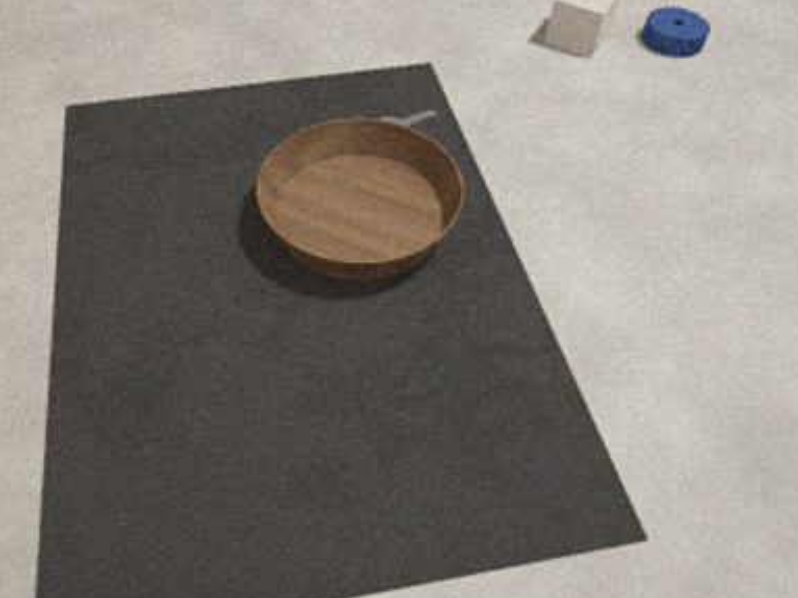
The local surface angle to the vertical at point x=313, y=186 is 90 degrees.
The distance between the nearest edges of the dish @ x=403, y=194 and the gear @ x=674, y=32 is 22 cm.
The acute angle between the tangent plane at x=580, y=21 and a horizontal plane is 90 degrees.
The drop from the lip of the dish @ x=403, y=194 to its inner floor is 2 cm.
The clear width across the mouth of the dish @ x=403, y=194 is 11 cm.
